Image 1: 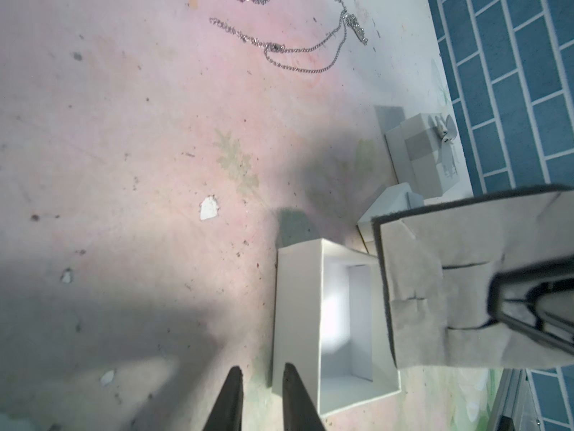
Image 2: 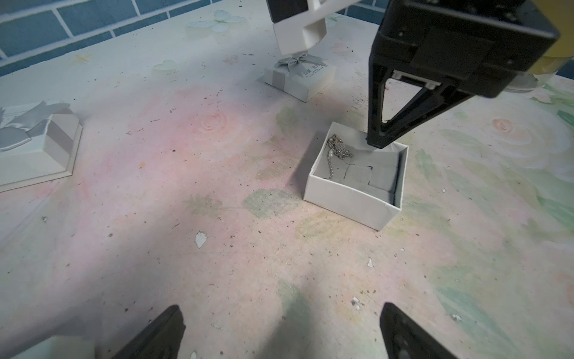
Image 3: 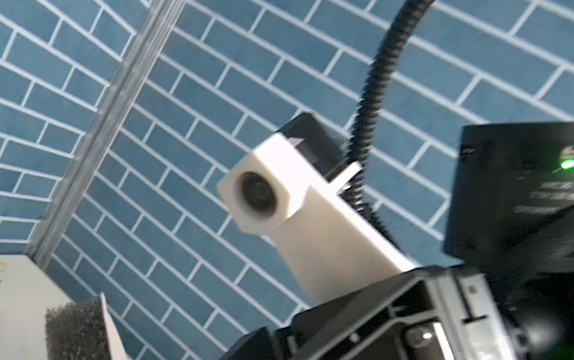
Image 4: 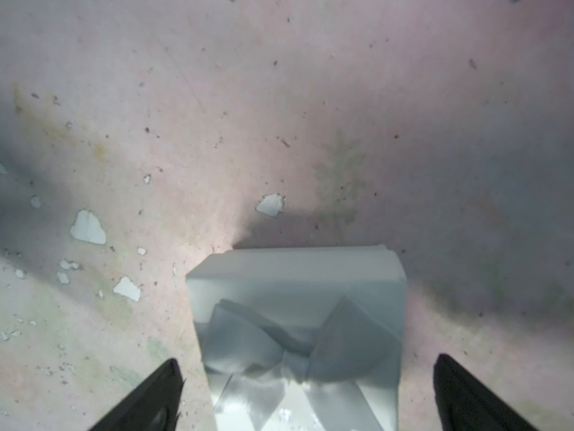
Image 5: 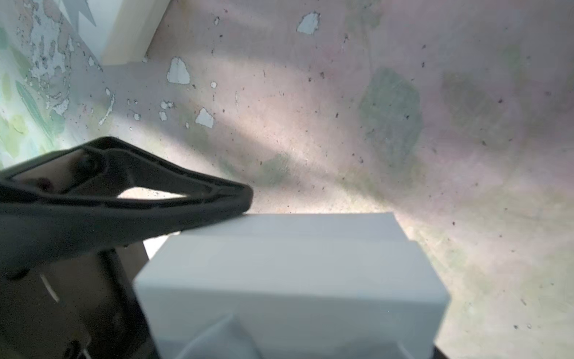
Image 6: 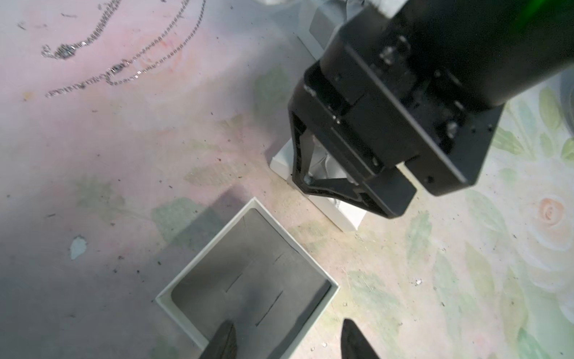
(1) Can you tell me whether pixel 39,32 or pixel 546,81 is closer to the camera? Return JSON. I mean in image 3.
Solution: {"answer": "pixel 39,32"}
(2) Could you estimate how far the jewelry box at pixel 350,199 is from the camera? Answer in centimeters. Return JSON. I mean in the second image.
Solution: {"answer_cm": 15.8}
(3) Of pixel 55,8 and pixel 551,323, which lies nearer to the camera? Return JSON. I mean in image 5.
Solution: {"answer": "pixel 551,323"}
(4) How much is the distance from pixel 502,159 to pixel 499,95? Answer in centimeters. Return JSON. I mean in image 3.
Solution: {"answer_cm": 47.8}
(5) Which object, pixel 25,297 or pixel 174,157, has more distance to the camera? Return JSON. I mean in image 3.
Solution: {"answer": "pixel 174,157"}
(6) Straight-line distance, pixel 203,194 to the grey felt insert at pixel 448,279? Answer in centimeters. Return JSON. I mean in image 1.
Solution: {"answer_cm": 11.3}
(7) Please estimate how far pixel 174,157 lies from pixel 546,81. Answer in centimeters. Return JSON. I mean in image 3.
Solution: {"answer_cm": 45.5}
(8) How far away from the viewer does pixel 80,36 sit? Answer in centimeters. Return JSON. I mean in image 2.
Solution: {"answer_cm": 34.0}
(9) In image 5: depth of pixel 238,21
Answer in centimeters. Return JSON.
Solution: {"answer_cm": 14.7}
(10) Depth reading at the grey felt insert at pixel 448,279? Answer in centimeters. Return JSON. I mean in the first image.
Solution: {"answer_cm": 10.9}
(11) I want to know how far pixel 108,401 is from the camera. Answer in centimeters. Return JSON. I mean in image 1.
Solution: {"answer_cm": 7.3}
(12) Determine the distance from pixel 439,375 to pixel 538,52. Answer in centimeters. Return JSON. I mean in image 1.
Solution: {"answer_cm": 52.5}
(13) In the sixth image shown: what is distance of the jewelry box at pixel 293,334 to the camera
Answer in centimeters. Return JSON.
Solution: {"answer_cm": 13.2}
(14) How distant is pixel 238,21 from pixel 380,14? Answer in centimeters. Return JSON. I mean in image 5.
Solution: {"answer_cm": 8.1}
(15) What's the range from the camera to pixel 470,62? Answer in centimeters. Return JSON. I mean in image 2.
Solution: {"answer_cm": 8.5}
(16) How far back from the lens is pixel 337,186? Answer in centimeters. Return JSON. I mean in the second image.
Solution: {"answer_cm": 15.5}
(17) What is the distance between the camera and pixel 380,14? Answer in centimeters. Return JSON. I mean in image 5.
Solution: {"answer_cm": 12.2}
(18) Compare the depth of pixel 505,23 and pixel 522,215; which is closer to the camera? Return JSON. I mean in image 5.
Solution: {"answer": "pixel 505,23"}
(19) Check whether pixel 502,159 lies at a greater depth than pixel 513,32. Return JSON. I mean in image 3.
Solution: {"answer": false}
